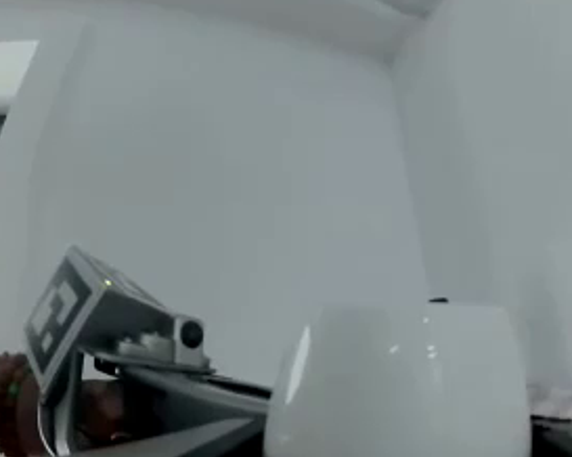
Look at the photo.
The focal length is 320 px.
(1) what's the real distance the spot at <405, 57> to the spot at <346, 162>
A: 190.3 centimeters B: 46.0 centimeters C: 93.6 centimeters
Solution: B
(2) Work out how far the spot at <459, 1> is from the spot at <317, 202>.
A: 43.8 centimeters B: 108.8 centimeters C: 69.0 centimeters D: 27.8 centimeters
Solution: C
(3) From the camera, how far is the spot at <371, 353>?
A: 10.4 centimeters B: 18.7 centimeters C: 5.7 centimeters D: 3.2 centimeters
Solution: C
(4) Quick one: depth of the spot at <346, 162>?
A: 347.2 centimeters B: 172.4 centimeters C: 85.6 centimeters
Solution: C
